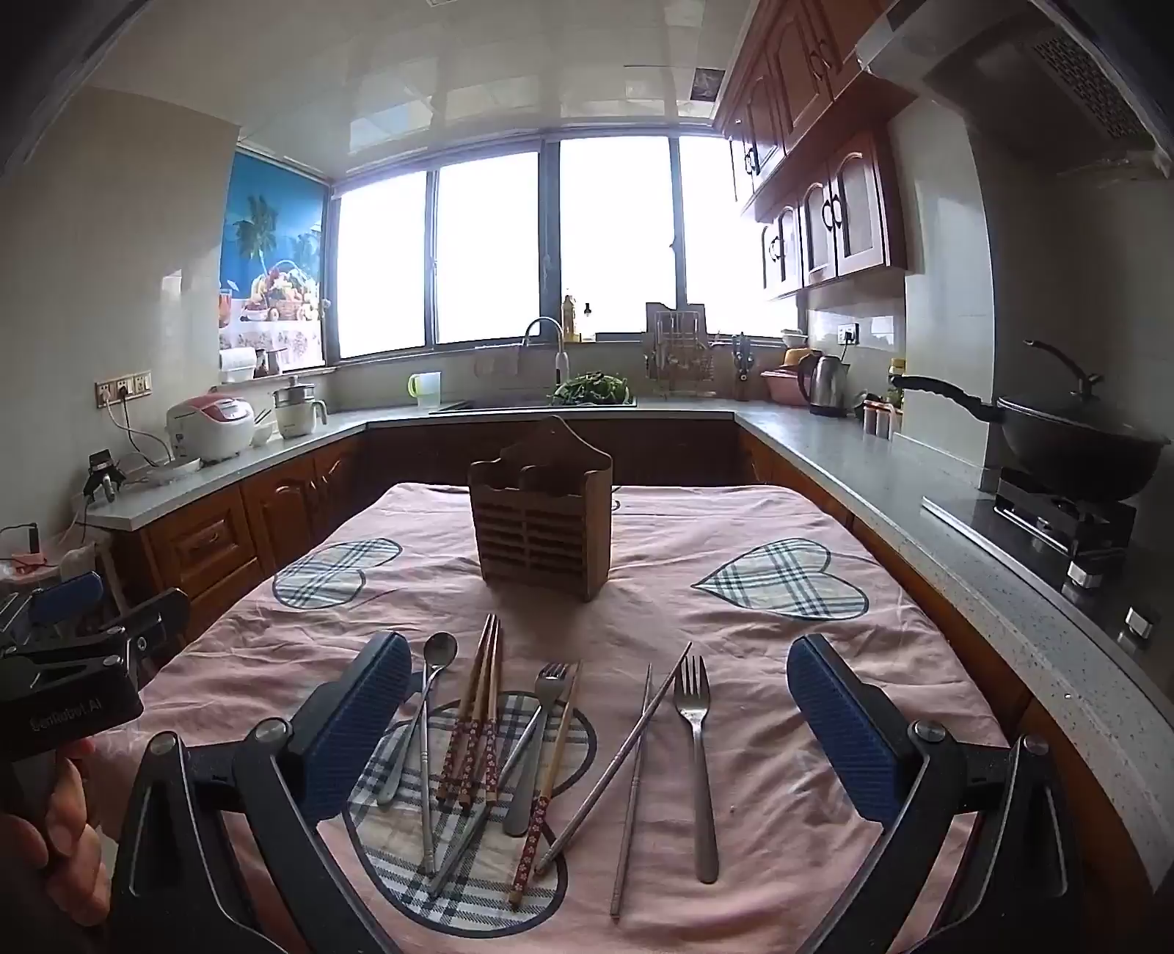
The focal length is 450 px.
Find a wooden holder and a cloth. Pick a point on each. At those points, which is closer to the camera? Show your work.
Wooden holder: pixel (544, 498), depth: about 46.1 cm
Cloth: pixel (735, 571), depth: about 52.3 cm
Depths: 46.1 < 52.3
Closer: wooden holder
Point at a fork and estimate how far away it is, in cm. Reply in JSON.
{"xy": [690, 687], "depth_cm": 33.2}
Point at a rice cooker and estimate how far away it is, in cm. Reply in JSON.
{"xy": [218, 422], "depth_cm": 100.3}
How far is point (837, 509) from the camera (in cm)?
71.9
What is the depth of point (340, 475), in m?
1.49
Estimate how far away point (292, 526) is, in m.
1.23
